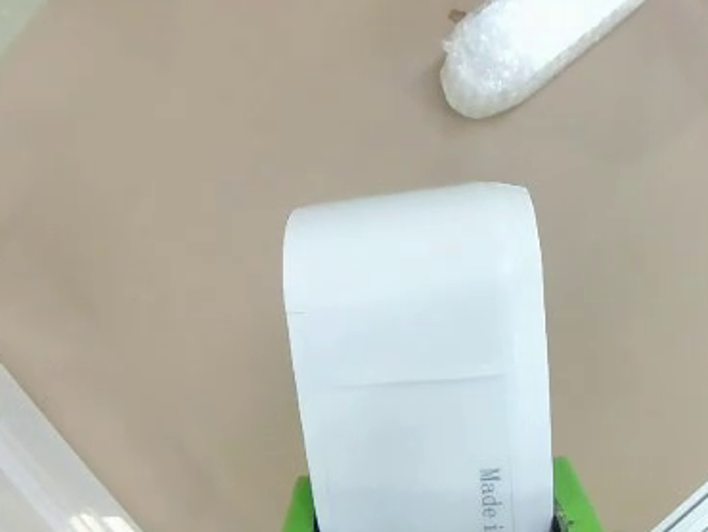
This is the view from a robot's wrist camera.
How far is it from the spot at pixel <695, 328> over to the spot at pixel <150, 280>? (Unit: mm) Digits only. Answer: 380
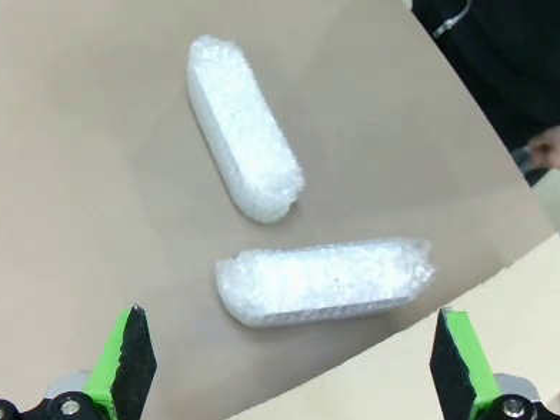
How far is it from the spot at pixel <486, 323> over to the spot at pixel <183, 235>? (Unit: mm) Digits only. Answer: 276
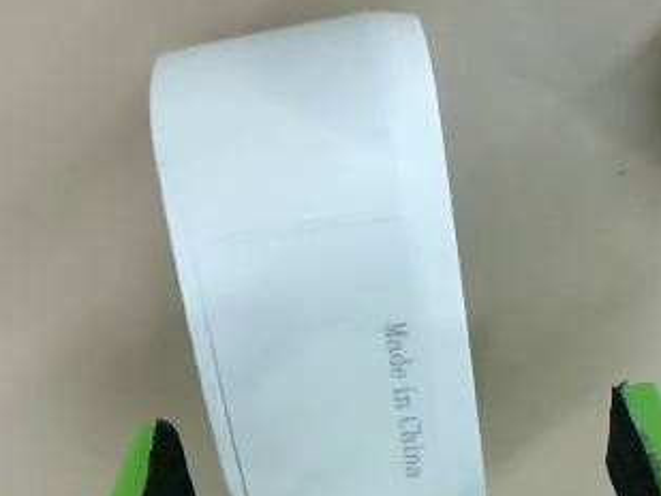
How far is it from the spot at pixel <606, 80> over to the spot at pixel <108, 172>? (Unit: mm) Digits only. Answer: 130
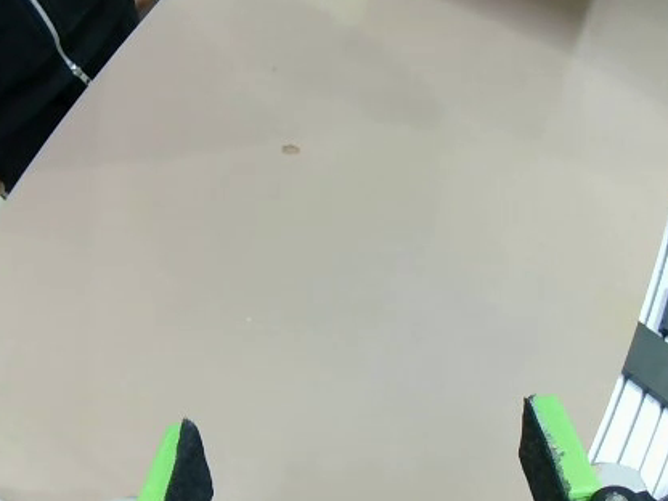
How far is it from the spot at pixel <313, 498> over to the spot at pixel <150, 370>? (Unit: mm) Digits only. Answer: 173
